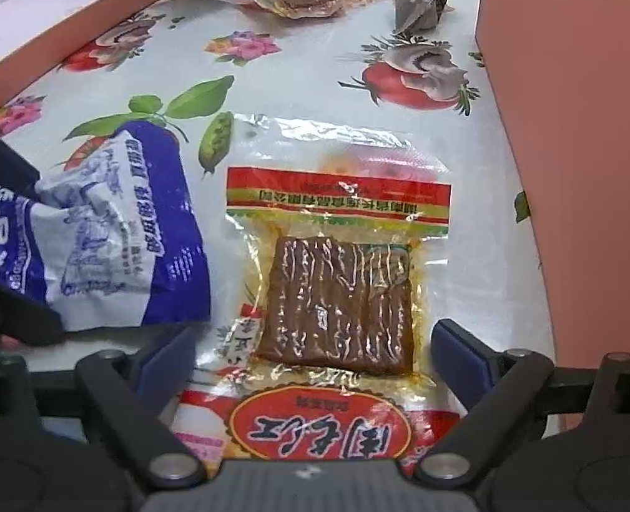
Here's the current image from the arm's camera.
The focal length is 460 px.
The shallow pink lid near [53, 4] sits 434 mm from the camera.
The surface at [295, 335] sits 165 mm from the camera.
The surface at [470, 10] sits 379 mm from the camera.
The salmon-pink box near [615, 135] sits 121 mm from the camera.
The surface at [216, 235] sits 201 mm from the camera.
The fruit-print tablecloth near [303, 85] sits 286 mm from the camera.
